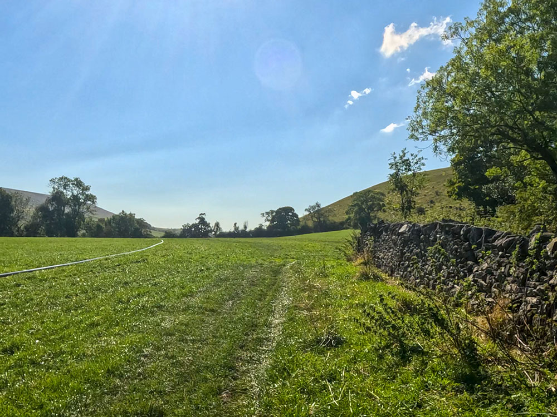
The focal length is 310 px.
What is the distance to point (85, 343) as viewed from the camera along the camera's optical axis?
6.51 metres

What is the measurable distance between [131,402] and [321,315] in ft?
15.9

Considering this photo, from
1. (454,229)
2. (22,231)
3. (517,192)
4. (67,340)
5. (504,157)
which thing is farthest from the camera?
(22,231)

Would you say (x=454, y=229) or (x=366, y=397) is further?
(x=454, y=229)

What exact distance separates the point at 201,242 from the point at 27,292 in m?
29.6

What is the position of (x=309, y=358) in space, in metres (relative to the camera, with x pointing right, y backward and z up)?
(0.57, -5.68, -2.79)

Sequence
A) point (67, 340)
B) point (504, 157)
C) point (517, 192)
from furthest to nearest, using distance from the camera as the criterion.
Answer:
point (504, 157) > point (517, 192) > point (67, 340)

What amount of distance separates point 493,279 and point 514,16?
1858cm

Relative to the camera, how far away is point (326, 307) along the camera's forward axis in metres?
8.88

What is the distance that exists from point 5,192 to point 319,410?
9505 centimetres

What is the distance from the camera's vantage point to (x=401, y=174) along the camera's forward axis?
34.2m

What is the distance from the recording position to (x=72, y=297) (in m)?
10.4

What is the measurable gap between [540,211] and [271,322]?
12372mm

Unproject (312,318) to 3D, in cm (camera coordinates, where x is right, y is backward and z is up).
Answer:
(87, -788, -283)

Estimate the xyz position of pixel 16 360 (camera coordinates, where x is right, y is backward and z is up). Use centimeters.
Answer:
(-487, -569, -282)

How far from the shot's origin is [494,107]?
45.8 feet

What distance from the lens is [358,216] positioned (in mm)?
79812

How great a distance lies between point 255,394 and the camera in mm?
4695

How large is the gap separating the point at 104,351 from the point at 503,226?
1314cm

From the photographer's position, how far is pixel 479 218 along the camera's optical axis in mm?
14320

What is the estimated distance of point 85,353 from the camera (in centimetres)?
601

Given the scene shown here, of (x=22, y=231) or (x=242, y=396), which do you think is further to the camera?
(x=22, y=231)

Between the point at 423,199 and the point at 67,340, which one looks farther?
the point at 423,199
